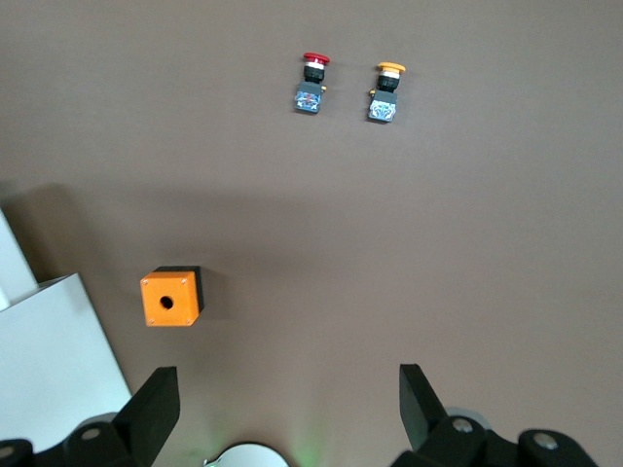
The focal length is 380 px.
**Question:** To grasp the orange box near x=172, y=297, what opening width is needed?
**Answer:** approx. 8.4 centimeters

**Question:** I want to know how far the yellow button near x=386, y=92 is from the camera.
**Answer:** approx. 52.8 centimeters

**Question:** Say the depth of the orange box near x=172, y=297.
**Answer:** approx. 57.0 centimeters

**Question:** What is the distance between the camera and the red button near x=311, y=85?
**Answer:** approx. 52.7 centimeters

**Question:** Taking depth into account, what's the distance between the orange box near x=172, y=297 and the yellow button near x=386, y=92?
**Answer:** approx. 43.4 centimeters

